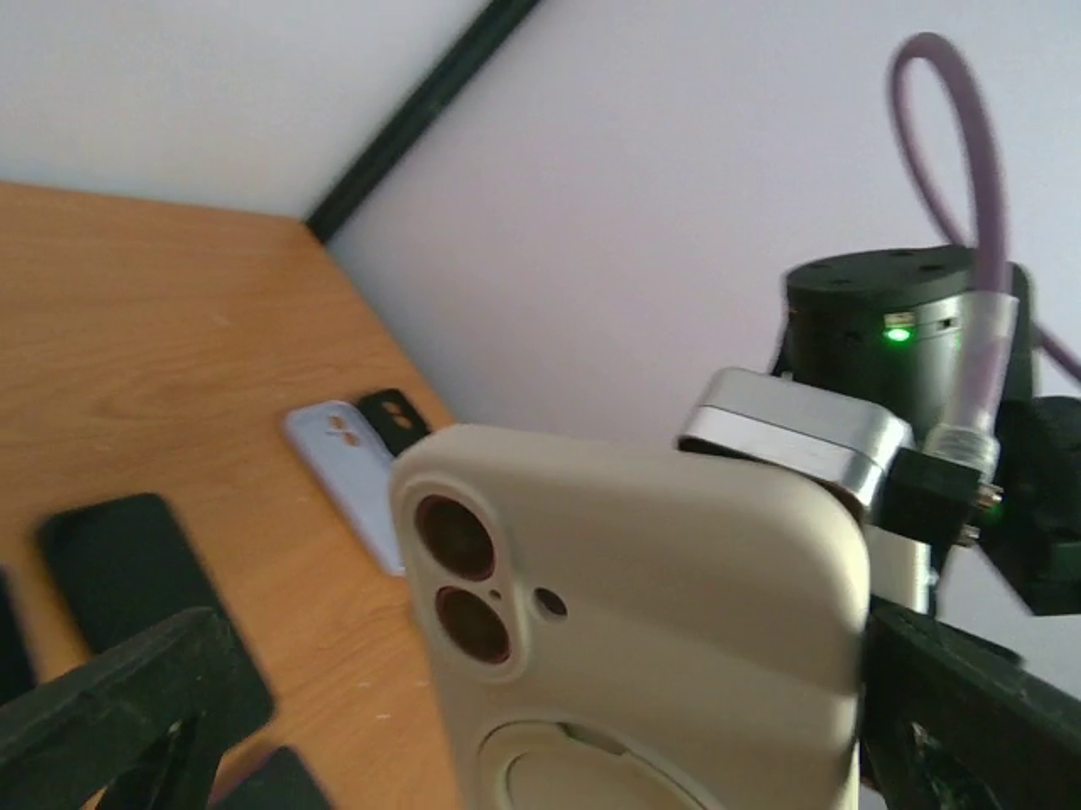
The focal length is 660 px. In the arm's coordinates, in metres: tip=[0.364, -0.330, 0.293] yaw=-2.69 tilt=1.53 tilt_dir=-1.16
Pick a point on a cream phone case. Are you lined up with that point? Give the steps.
Cream phone case: at (639, 615)
Where the gripper would land if it went straight down: (544, 648)
Error right in the image ≈ 0.004 m
Error up in the image ≈ -0.001 m
Image right, in the arm's axes = (cos(yaw), sin(yaw)) = (cos(-2.69), sin(-2.69)) = (-0.900, -0.436)
Image up, in the arm's axes = (-sin(yaw), cos(yaw)) = (0.436, -0.900)
Move = error right × image right + error up × image up = 0.004 × (-0.900, -0.436) + (-0.001) × (0.436, -0.900) = (-0.004, -0.001) m
Target = tip + move = (0.364, -0.330) + (-0.004, -0.001) = (0.360, -0.331) m
Distance to move = √((-0.004)² + (-0.001)²) = 0.004 m
Lined up (within 0.02 m)? 0.004 < 0.02, so yes
